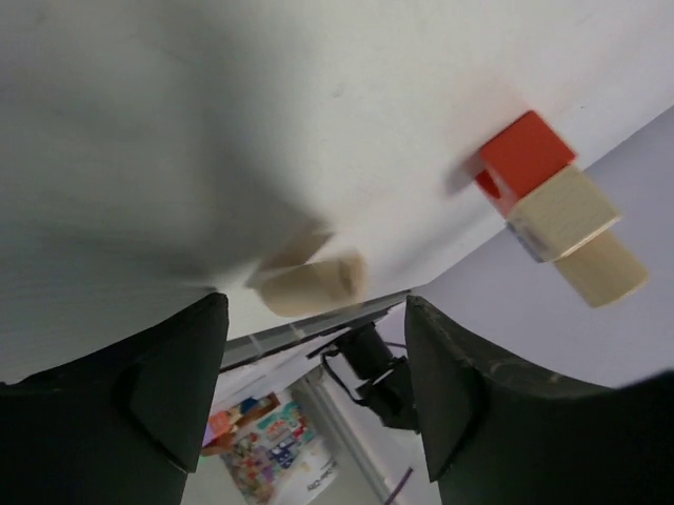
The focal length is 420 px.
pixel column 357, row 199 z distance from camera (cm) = 15
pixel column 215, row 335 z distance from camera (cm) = 13
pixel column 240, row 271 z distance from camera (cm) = 14
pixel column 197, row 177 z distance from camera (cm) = 8
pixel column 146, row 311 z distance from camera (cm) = 12
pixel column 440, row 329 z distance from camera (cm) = 11
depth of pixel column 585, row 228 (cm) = 17
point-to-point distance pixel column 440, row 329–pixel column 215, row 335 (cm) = 7
